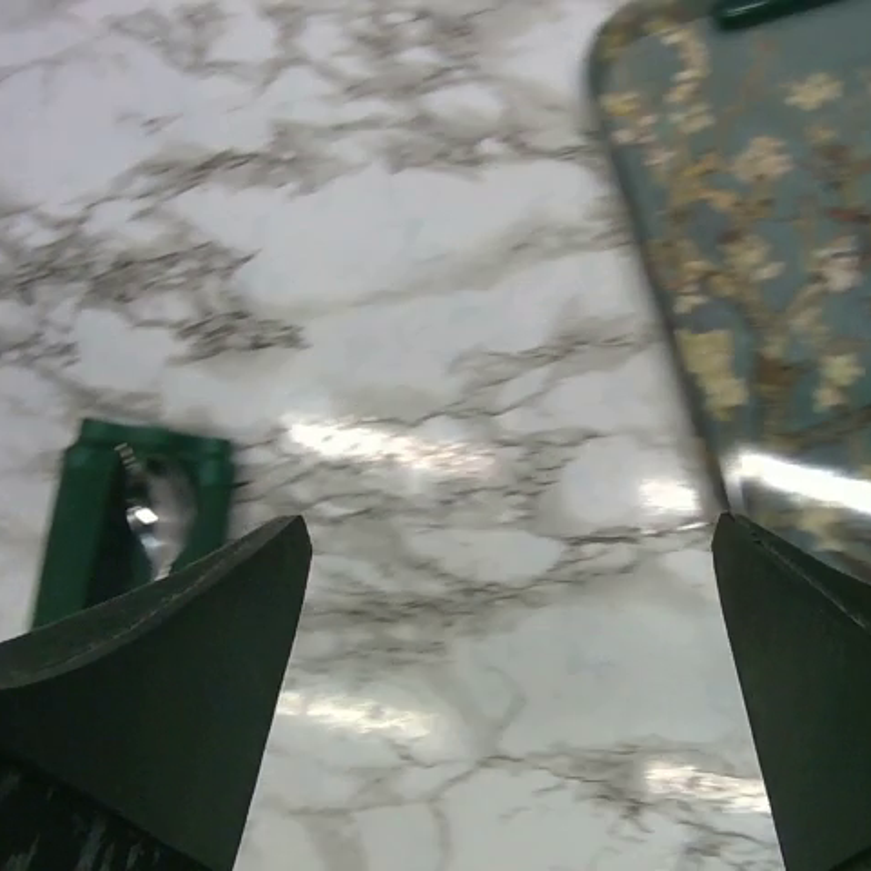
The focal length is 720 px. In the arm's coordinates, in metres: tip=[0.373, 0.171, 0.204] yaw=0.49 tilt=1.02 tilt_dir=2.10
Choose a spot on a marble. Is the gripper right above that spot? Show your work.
Marble: at (311, 231)
Where the gripper would land: (554, 540)
Error right in the picture ≈ -0.122 m
Error up in the picture ≈ 0.159 m
Picture right, in the arm's axes = (cos(yaw), sin(yaw)) = (cos(0.49), sin(0.49)) = (0.882, 0.471)
Picture up, in the arm's axes = (-sin(yaw), cos(yaw)) = (-0.471, 0.882)
Move = error right · picture right + error up · picture up = -0.122 · (0.882, 0.471) + 0.159 · (-0.471, 0.882) = (-0.182, 0.083) m
New position = tip + move = (0.373, 0.171) + (-0.182, 0.083) = (0.191, 0.254) m
Distance to move = √((-0.182)² + 0.083²) = 0.200 m
Lined up (within 0.02 m)? 0.200 ≥ 0.02, so no
